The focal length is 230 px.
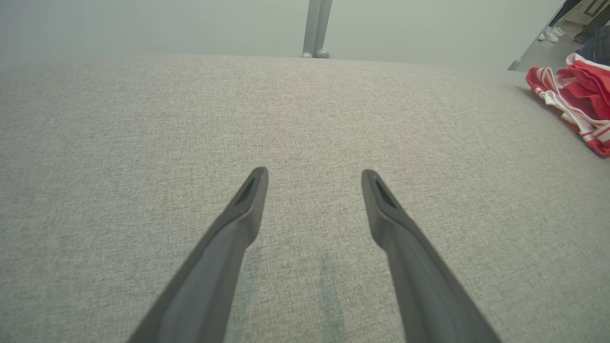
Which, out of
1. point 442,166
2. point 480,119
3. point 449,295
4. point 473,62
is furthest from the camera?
point 473,62

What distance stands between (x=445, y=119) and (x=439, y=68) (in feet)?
0.549

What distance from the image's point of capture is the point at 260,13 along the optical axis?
510 millimetres

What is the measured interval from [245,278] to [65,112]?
222mm

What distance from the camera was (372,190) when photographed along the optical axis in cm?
8.8

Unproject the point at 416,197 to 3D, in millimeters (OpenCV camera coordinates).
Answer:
(91, 27, 187)

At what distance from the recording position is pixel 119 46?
47.1cm

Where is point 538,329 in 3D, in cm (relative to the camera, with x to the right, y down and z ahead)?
(15.6, 11.0, 14.2)

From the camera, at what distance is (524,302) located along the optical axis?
0.150 metres

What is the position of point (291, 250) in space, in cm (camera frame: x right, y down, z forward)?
(-0.8, 5.5, 14.8)

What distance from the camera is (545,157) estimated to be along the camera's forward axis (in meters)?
0.251

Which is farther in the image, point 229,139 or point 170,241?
point 229,139

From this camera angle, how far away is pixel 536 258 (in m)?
0.170

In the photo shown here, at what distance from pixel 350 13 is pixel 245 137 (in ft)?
1.796

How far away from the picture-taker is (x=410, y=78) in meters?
0.331

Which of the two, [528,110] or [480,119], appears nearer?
[480,119]

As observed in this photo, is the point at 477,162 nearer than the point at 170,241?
No

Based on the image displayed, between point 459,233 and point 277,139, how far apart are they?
6.45 inches

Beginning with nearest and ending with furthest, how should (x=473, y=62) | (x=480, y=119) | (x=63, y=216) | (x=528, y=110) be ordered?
(x=63, y=216) → (x=480, y=119) → (x=528, y=110) → (x=473, y=62)

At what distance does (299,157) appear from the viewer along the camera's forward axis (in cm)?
19.6

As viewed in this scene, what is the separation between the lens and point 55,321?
0.108 metres

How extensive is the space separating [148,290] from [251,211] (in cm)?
9.6

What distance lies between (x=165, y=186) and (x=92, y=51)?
20.58 inches
